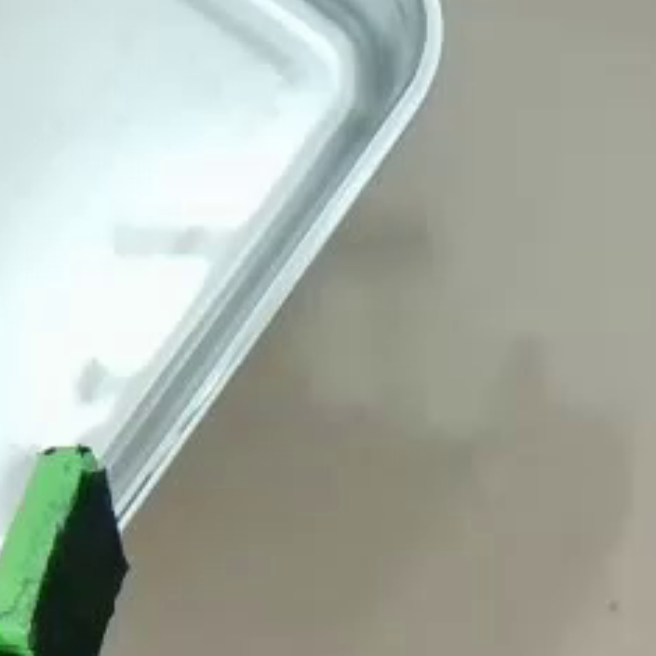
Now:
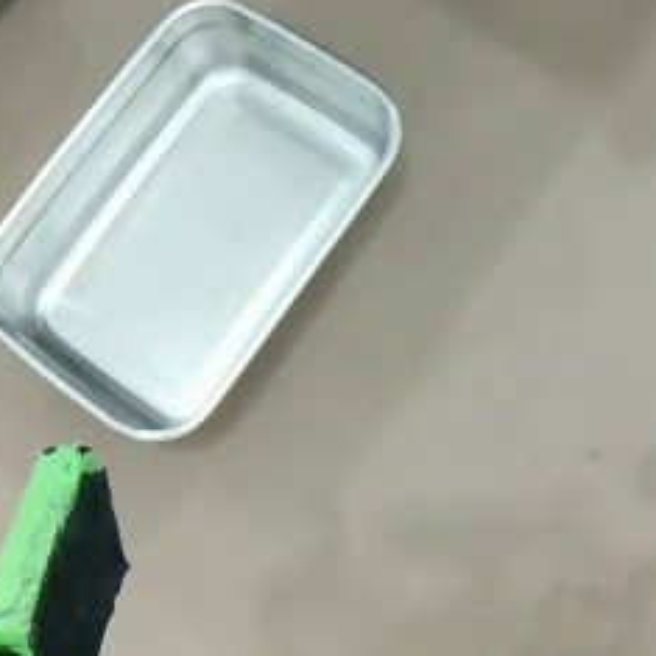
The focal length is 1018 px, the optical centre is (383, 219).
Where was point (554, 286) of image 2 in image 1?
out of view
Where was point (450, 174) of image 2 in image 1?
[490, 89]
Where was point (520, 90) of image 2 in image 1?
out of view
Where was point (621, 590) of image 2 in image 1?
out of view
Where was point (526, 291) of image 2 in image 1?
[616, 315]
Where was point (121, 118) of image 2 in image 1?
out of view
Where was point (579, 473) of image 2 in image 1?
out of view
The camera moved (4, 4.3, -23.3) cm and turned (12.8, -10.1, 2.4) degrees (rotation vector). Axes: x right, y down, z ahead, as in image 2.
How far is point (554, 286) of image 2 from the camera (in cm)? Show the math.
In image 1: out of view, so can't triangulate
Depth by eye ≈ 46.6 cm
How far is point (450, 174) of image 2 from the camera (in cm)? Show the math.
In image 1: (490, 89)
Lens distortion: small
With the camera's turn undone = (490, 89) rotated by (-12.8, 10.1, -2.4) degrees = (676, 309)
Shift in x = 676 − 450 = 226 px
Pixels from centre = 676 − 383 = 293 px
Depth = (focal length × move right − pixels from centre × move ahead) / shift = (1018 × 4 − 293 × (-23.3)) / 226 = (4072 − (-6826.9)) / 226 = 10898.9 / 226 = 48.2 cm
